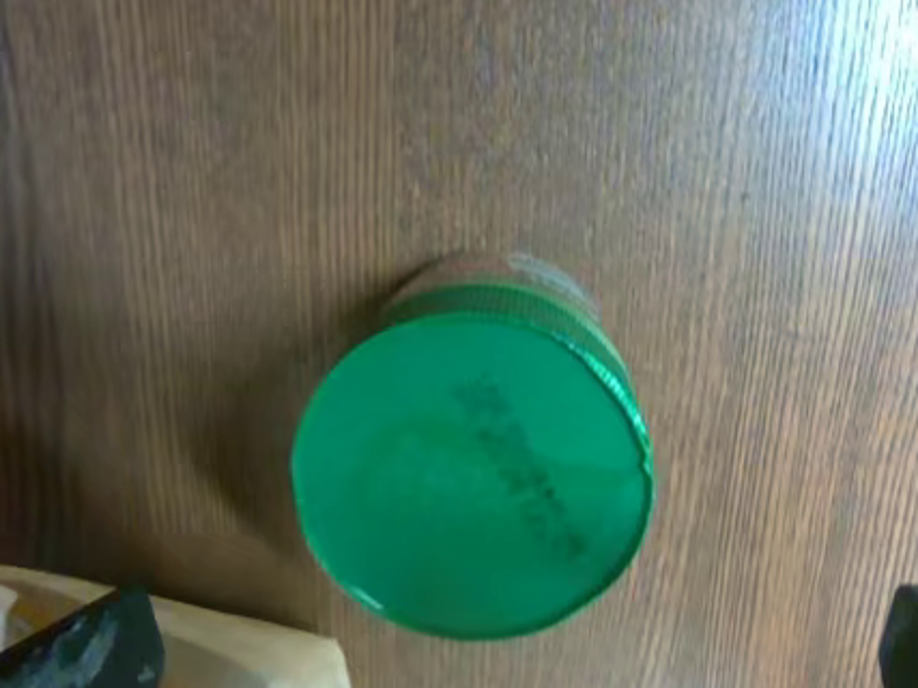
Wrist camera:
1. how much do we translate the arm in the plane at right angles to the fingers to target the green-lidded jar
Use cm.
left 1 centimetre and up 0 centimetres
2. How far ahead of the fingertips is the green-lidded jar, measured along the gripper's pointing direction? Use cm.
3 centimetres
